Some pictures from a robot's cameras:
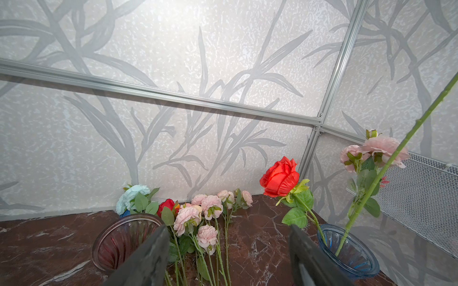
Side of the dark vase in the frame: left.
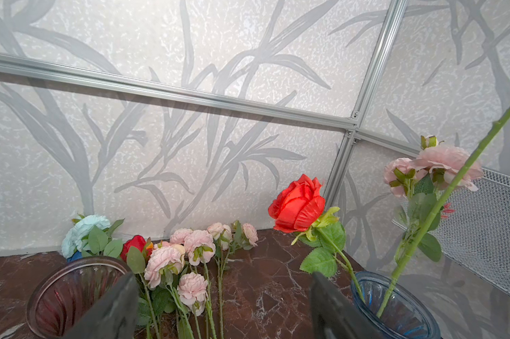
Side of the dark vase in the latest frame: left.
